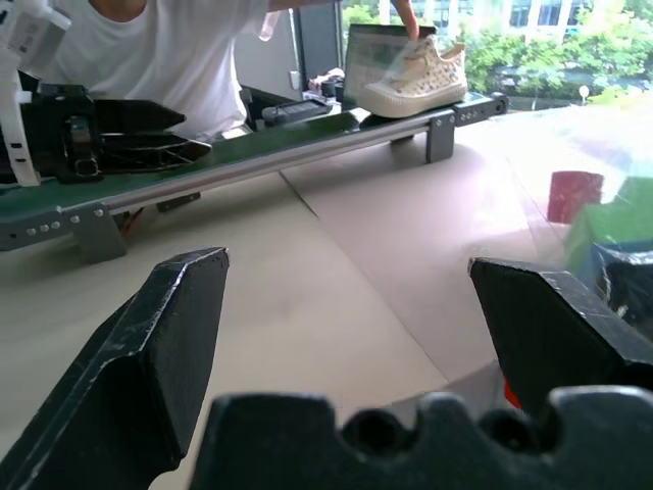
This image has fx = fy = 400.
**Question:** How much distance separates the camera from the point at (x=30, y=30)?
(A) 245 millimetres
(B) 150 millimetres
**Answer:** (A) 245 millimetres

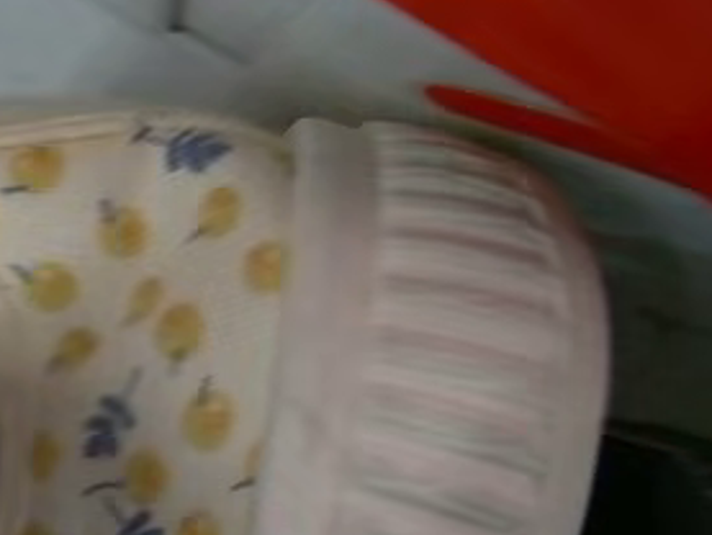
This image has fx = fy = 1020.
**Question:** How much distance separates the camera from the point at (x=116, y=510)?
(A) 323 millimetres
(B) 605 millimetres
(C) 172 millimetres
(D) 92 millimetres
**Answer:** (D) 92 millimetres

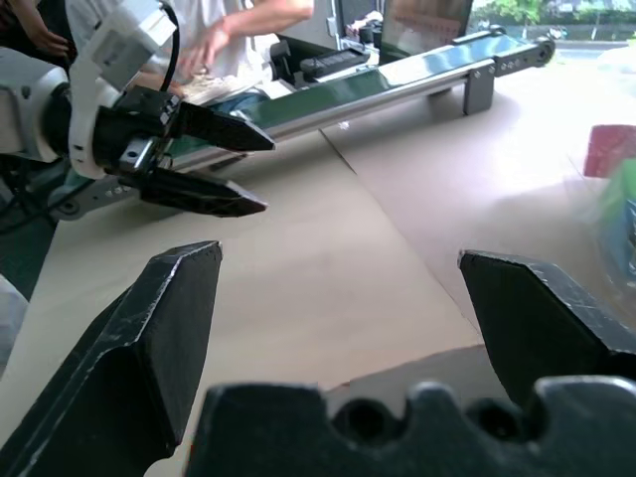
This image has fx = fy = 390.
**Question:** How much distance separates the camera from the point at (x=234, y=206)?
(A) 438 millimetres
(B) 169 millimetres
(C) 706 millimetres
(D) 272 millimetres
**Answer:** (D) 272 millimetres

